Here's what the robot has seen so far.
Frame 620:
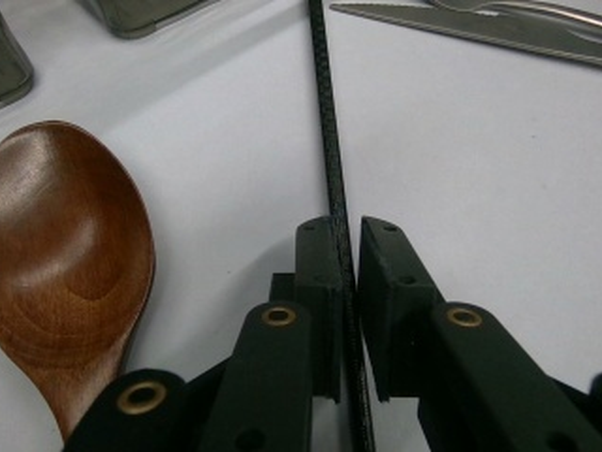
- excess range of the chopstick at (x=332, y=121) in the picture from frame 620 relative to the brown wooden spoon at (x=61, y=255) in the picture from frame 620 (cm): 3.9
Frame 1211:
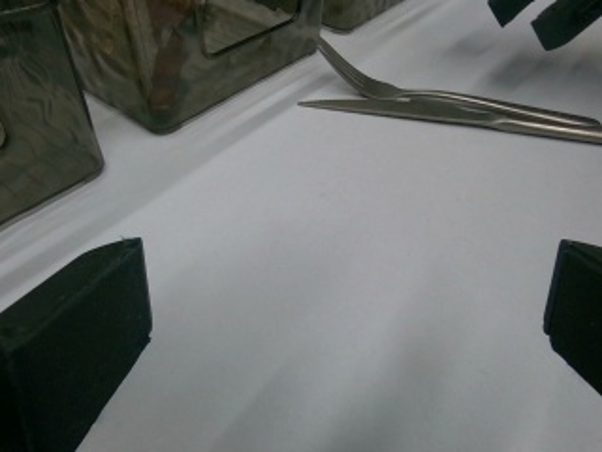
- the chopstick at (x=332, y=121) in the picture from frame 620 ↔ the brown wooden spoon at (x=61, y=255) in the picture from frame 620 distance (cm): 9.1
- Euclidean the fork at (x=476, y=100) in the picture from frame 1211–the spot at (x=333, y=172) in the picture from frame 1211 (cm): 12.2
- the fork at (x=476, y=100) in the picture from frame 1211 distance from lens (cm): 26.4
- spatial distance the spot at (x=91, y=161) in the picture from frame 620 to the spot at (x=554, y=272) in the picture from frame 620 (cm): 13.7
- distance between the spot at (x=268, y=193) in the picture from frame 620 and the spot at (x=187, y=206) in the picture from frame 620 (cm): 2.5
